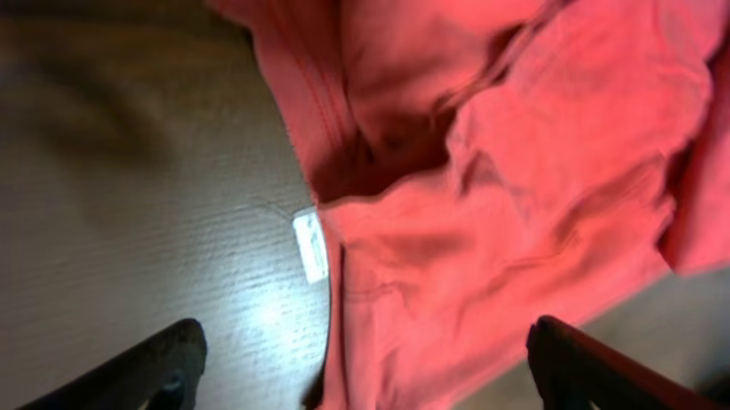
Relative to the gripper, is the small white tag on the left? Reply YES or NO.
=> YES
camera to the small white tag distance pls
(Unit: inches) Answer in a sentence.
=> The small white tag appears at a camera distance of 6.5 inches.
